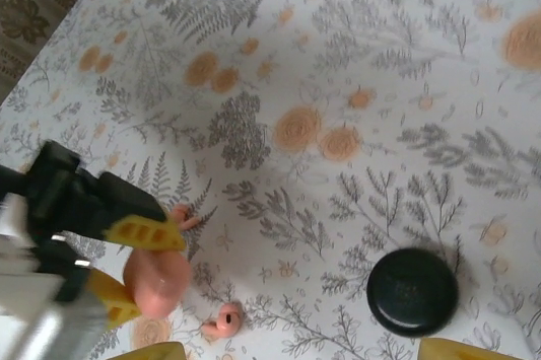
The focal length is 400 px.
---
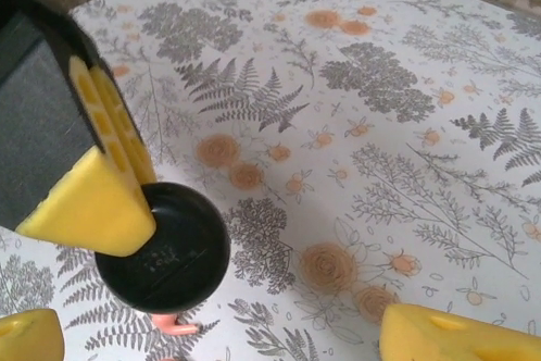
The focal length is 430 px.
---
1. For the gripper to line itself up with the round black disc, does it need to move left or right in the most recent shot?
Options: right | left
left
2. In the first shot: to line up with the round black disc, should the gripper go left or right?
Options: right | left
right
